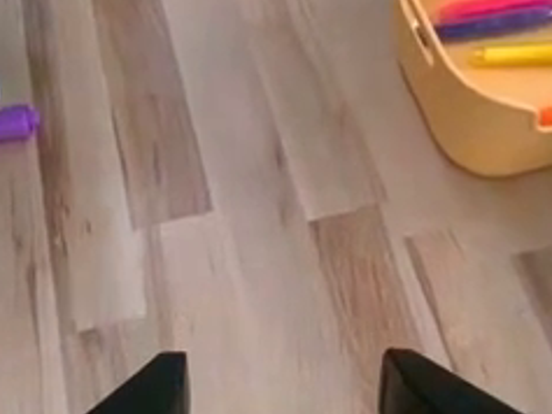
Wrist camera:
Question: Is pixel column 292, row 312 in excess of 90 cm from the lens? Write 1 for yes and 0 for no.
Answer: 0

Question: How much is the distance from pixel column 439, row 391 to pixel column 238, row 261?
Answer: About 29.2 cm.

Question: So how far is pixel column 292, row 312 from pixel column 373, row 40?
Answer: About 17.9 cm.

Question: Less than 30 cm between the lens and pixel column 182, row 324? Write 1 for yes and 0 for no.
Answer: 0

